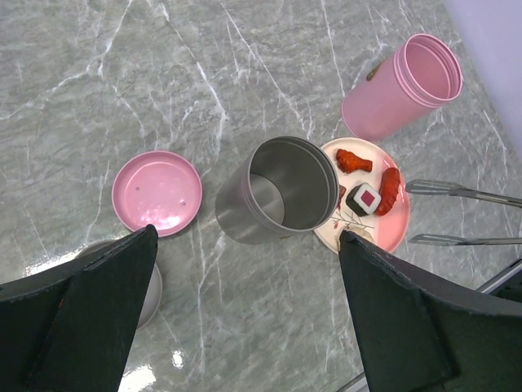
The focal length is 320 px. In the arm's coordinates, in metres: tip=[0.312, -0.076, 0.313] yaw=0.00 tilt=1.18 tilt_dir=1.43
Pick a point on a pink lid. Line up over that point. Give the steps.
Pink lid: pixel (156, 192)
Where the gripper would land: (181, 268)
Offset right in the image: about -0.041 m
Offset up in the image: about 0.097 m
Image right, in the arm's axes = (cos(yaw), sin(yaw)) = (cos(0.00), sin(0.00)) = (1.000, 0.000)
Image up, in the arm's axes = (-sin(yaw), cos(yaw)) = (0.000, 1.000)
Move = offset right * image right + offset up * image up = -0.041 * (1.000, 0.000) + 0.097 * (0.000, 1.000) = (-0.041, 0.097) m
Goal = tip + move = (0.312, -0.076) + (-0.041, 0.097) = (0.271, 0.021) m
Distance to move = sqrt((-0.041)^2 + 0.097^2) = 0.105 m
Lined up already (within 0.02 m)? 0.105 >= 0.02, so no
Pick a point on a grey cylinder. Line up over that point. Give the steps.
Grey cylinder: pixel (281, 192)
Where the gripper would land: (181, 268)
Offset right in the image: about 0.136 m
Offset up in the image: about 0.115 m
Image right, in the arm's axes = (cos(yaw), sin(yaw)) = (cos(0.00), sin(0.00)) = (1.000, 0.000)
Image up, in the arm's axes = (-sin(yaw), cos(yaw)) = (0.000, 1.000)
Move = offset right * image right + offset up * image up = 0.136 * (1.000, 0.000) + 0.115 * (0.000, 1.000) = (0.136, 0.115) m
Goal = tip + move = (0.312, -0.076) + (0.136, 0.115) = (0.448, 0.039) m
Distance to move = sqrt(0.136^2 + 0.115^2) = 0.178 m
Lined up already (within 0.02 m)? 0.178 >= 0.02, so no
